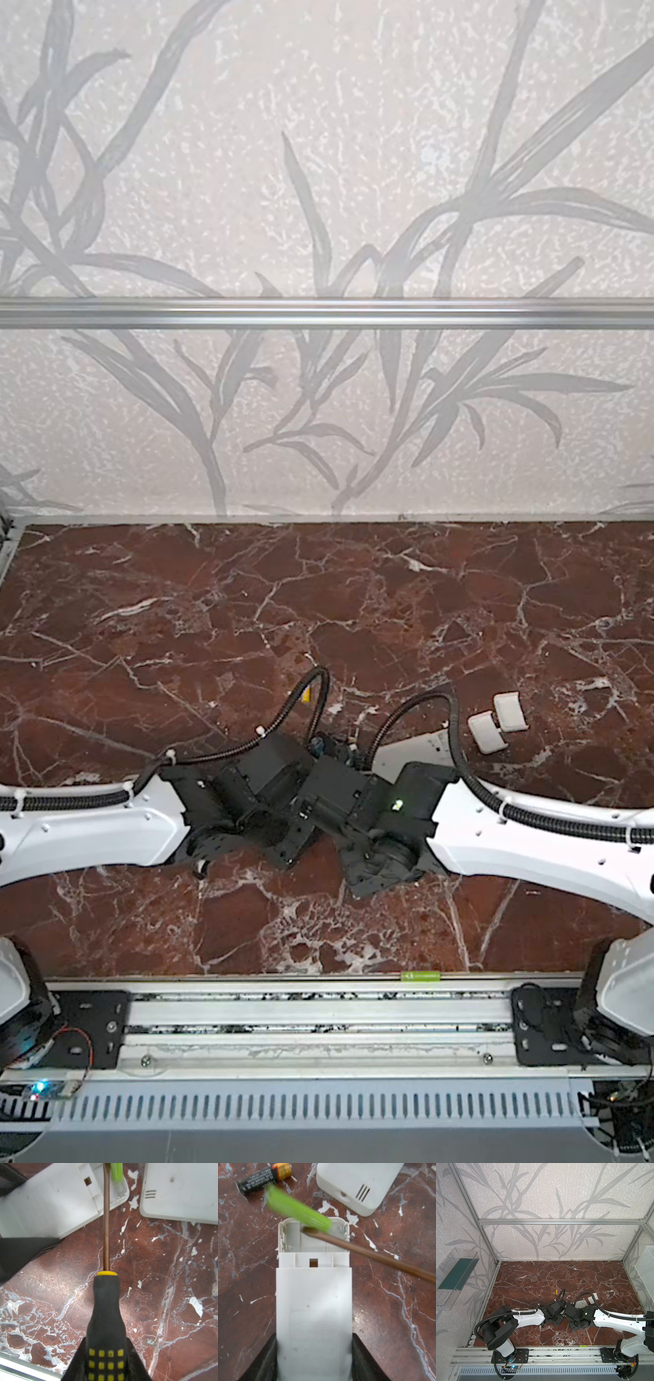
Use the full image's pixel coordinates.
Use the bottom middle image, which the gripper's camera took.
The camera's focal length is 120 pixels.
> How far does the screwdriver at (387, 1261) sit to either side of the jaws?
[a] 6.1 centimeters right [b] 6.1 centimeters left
a
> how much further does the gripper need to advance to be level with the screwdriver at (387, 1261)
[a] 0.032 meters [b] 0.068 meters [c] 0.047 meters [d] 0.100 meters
a
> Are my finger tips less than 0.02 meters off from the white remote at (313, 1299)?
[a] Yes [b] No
b
